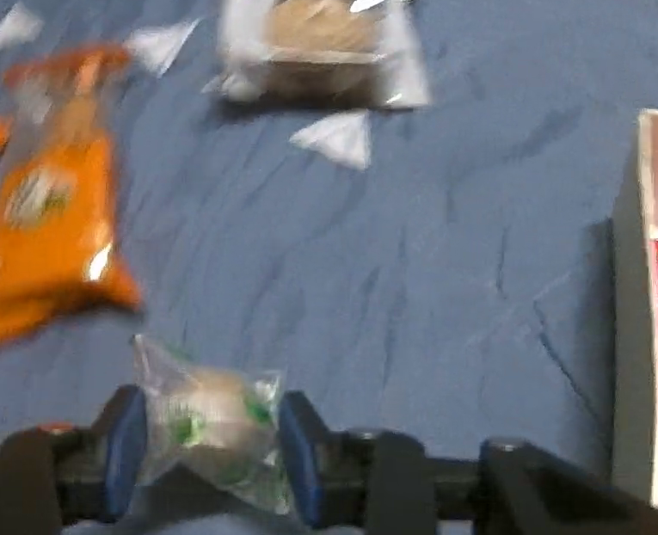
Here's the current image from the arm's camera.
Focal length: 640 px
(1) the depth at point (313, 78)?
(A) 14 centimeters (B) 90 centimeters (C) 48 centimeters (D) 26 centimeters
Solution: D
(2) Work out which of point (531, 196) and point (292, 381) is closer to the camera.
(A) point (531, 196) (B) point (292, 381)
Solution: B
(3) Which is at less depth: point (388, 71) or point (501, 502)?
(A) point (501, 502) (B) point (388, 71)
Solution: A
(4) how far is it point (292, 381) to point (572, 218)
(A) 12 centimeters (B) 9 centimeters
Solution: A
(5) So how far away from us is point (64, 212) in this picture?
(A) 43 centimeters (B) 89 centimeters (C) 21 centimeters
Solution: C
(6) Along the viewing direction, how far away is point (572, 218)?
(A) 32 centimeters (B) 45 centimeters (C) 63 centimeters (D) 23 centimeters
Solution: D
